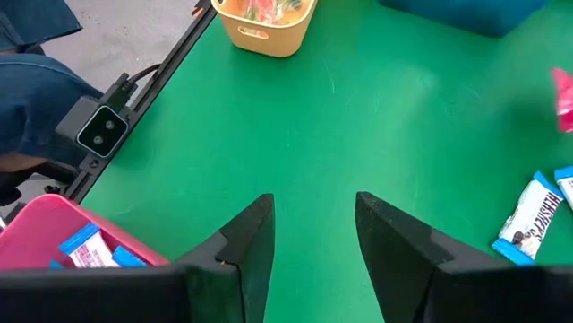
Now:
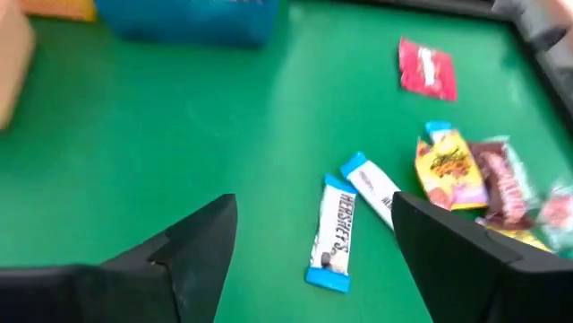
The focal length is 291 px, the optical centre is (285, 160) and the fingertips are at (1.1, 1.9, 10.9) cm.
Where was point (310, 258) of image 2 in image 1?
[500, 231]
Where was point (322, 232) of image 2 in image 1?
[518, 216]
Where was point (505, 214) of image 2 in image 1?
out of view
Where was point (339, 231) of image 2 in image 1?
[538, 222]
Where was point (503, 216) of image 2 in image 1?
out of view
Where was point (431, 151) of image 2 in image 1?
out of view
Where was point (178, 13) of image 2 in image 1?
[437, 0]
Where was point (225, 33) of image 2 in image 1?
[473, 18]
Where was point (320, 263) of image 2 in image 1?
[511, 238]
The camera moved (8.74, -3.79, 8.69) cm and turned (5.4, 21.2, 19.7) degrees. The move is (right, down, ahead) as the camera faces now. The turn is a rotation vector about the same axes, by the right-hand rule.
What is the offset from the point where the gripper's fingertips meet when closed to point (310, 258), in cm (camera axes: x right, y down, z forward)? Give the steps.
Match in image 1: (500, 231)
Lens distortion: small
Corrected for the turn = (500, 231) rotated by (-5.4, -21.2, -19.7) degrees = (381, 197)
Disparity in x = 381 − 310 = 71 px
Pixels from centre = 381 − 285 = 96 px
Depth = (focal length × move right − pixels from centre × move ahead) / disparity = (291 × 8.74 − 96 × 8.69) / 71 = (2543.34 − 834.24) / 71 = 1709.1 / 71 = 24.1 cm
Right of the camera = (x − centre x) × depth / focal length = (310 − 285) × 24.1 / 291 = 2.1 cm
Down from the camera = (y − centre y) × depth / focal length = (258 − 160) × 24.1 / 291 = 8.1 cm
Offset = (right, down, depth) − fingertips = (2.1, 8.1, 24.1) − (1.1, 1.9, 10.9) = (1.0, 6.2, 13.2) cm
Would closing now pinch that exact spot? no
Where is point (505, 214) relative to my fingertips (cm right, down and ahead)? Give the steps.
Match in image 1: out of view, so can't triangulate
Estimated depth ≈ 26.6 cm
Right of the camera ≈ 20.4 cm
Down from the camera ≈ 5.0 cm
Offset = (right, down, depth) − fingertips = (20.4, 5.0, 26.6) − (1.1, 1.9, 10.9) = (19.3, 3.1, 15.7) cm
Would closing now pinch that exact spot? no
